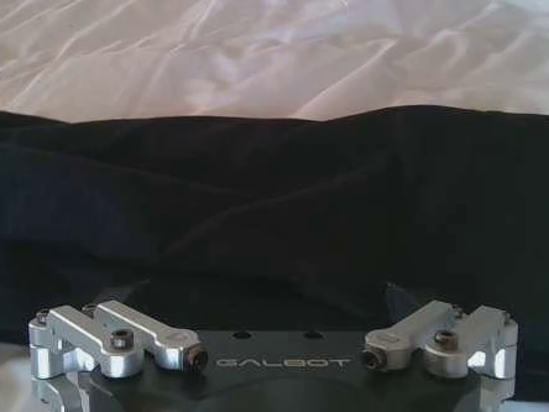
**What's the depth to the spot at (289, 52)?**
464 millimetres.

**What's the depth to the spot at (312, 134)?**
294 millimetres.

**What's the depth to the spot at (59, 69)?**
482 millimetres.

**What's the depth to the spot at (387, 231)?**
246 millimetres.

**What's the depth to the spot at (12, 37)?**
590 millimetres.

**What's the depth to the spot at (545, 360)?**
213 millimetres.

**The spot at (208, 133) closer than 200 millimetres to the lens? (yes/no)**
No.

